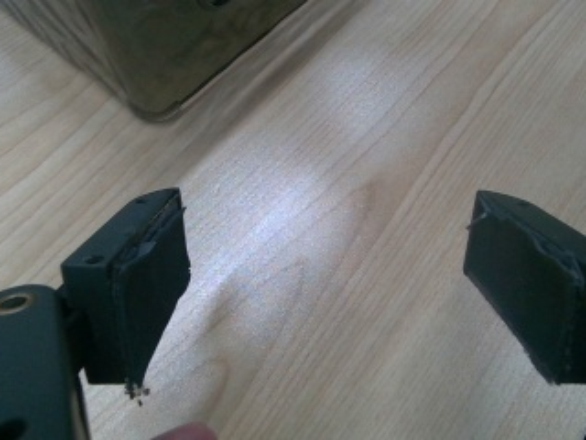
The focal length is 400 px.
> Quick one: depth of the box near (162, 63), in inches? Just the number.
5.5
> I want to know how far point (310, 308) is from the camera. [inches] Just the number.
5.1
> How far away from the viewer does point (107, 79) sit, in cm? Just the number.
15.0
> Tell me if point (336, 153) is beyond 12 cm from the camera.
Yep
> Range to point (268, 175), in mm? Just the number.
150
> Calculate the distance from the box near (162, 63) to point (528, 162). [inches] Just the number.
5.6
